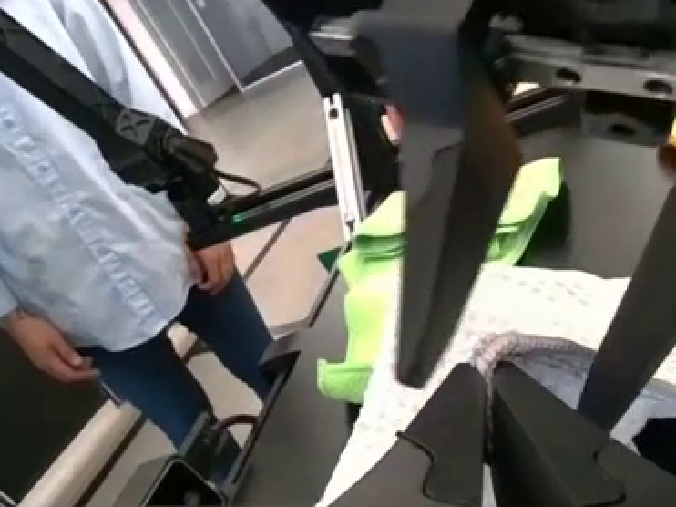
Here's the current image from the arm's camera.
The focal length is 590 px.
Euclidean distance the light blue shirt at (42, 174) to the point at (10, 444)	1.77 m
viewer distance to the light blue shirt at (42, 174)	0.77 m
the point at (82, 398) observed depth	2.38 m
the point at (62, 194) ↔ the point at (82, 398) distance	1.83 m
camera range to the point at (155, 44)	4.54 m
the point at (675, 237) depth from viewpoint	0.10 m
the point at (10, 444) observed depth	2.17 m
